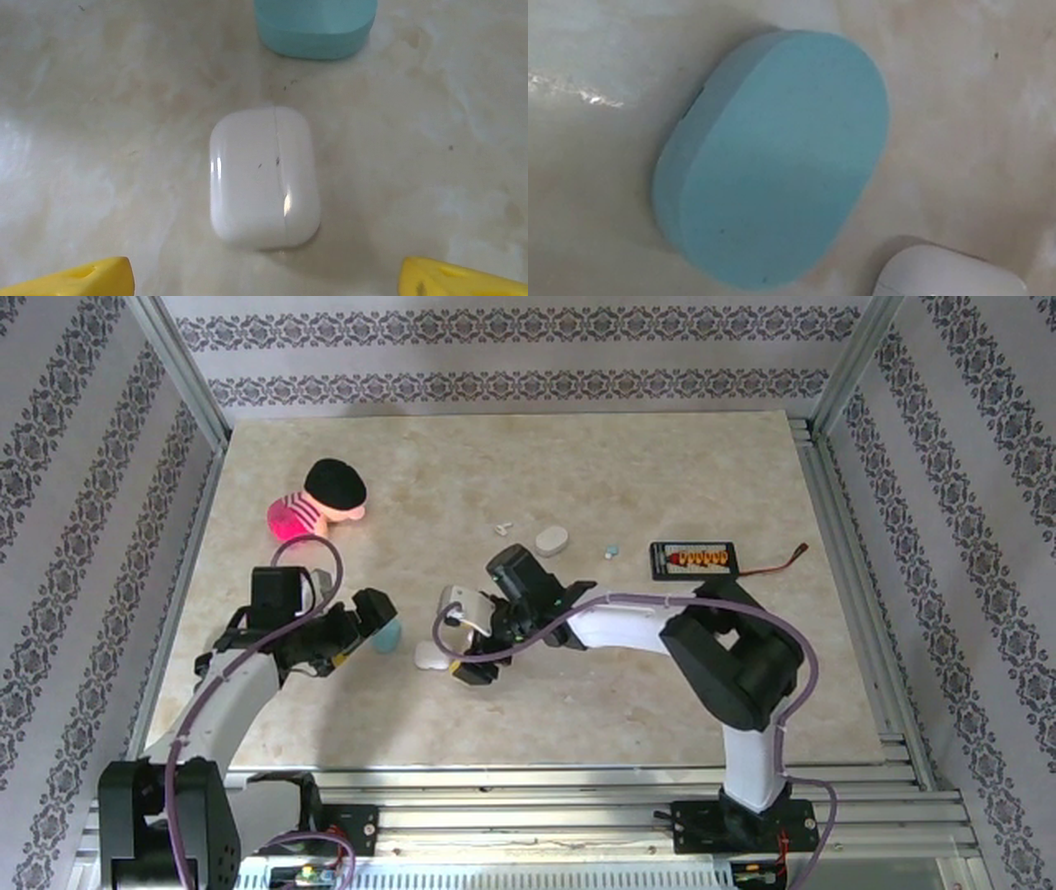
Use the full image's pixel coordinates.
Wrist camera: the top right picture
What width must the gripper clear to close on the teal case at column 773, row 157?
roughly 4.3 centimeters
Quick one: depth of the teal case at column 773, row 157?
roughly 13.5 centimeters
